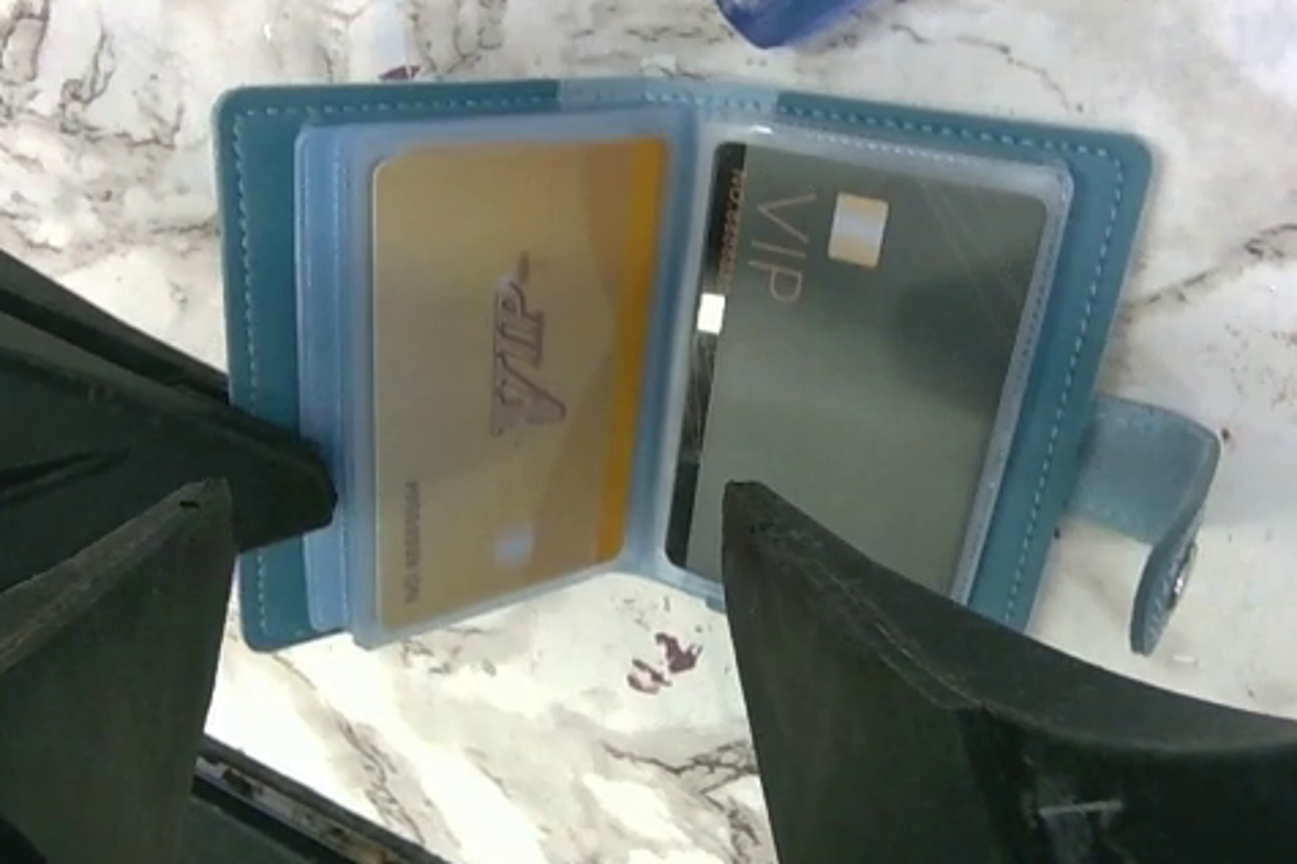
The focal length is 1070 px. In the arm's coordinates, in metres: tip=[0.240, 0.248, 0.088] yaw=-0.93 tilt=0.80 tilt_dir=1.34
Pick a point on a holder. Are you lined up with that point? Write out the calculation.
Holder: pixel (268, 257)
Spot straight below the gripper: (687, 385)
Error right in the picture ≈ -0.040 m
Error up in the picture ≈ 0.032 m
Picture right, in the arm's axes = (cos(yaw), sin(yaw)) = (cos(-0.93), sin(-0.93)) = (0.598, -0.802)
Picture up, in the arm's axes = (-sin(yaw), cos(yaw)) = (0.802, 0.598)
Move = error right × picture right + error up × picture up = -0.040 × (0.598, -0.802) + 0.032 × (0.802, 0.598) = (0.002, 0.051) m
New position = tip + move = (0.240, 0.248) + (0.002, 0.051) = (0.242, 0.299) m
Length of the move = √(0.002² + 0.051²) = 0.051 m
Lined up (within 0.02 m)? 0.051 ≥ 0.02, so no
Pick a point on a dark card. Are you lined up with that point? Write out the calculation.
Dark card: pixel (876, 377)
Spot straight below the gripper: (687, 385)
Error right in the picture ≈ 0.035 m
Error up in the picture ≈ 0.007 m
Picture right, in the arm's axes = (cos(yaw), sin(yaw)) = (cos(-0.93), sin(-0.93)) = (0.598, -0.802)
Picture up, in the arm's axes = (-sin(yaw), cos(yaw)) = (0.802, 0.598)
Move = error right × picture right + error up × picture up = 0.035 × (0.598, -0.802) + 0.007 × (0.802, 0.598) = (0.027, -0.024) m
New position = tip + move = (0.240, 0.248) + (0.027, -0.024) = (0.267, 0.224) m
Length of the move = √(0.027² + (-0.024)²) = 0.036 m
Lined up (within 0.02 m)? 0.036 ≥ 0.02, so no
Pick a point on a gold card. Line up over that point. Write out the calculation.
Gold card: pixel (510, 377)
Spot straight below the gripper: (687, 385)
Error right in the picture ≈ -0.018 m
Error up in the picture ≈ 0.007 m
Picture right, in the arm's axes = (cos(yaw), sin(yaw)) = (cos(-0.93), sin(-0.93)) = (0.598, -0.802)
Picture up, in the arm's axes = (-sin(yaw), cos(yaw)) = (0.802, 0.598)
Move = error right × picture right + error up × picture up = -0.018 × (0.598, -0.802) + 0.007 × (0.802, 0.598) = (-0.005, 0.019) m
New position = tip + move = (0.240, 0.248) + (-0.005, 0.019) = (0.235, 0.267) m
Length of the move = √((-0.005)² + 0.019²) = 0.01965 m
Lined up before moving (within 0.02 m)? 0.01965 < 0.02, so yes
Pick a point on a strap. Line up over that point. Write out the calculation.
Strap: pixel (1164, 500)
Spot straight below the gripper: (687, 385)
Error right in the picture ≈ 0.080 m
Error up in the picture ≈ -0.008 m
Picture right, in the arm's axes = (cos(yaw), sin(yaw)) = (cos(-0.93), sin(-0.93)) = (0.598, -0.802)
Picture up, in the arm's axes = (-sin(yaw), cos(yaw)) = (0.802, 0.598)
Move = error right × picture right + error up × picture up = 0.080 × (0.598, -0.802) + (-0.008) × (0.802, 0.598) = (0.041, -0.069) m
New position = tip + move = (0.240, 0.248) + (0.041, -0.069) = (0.281, 0.179) m
Length of the move = √(0.041² + (-0.069)²) = 0.080 m
Lined up before moving (within 0.02 m)? 0.080 ≥ 0.02, so no
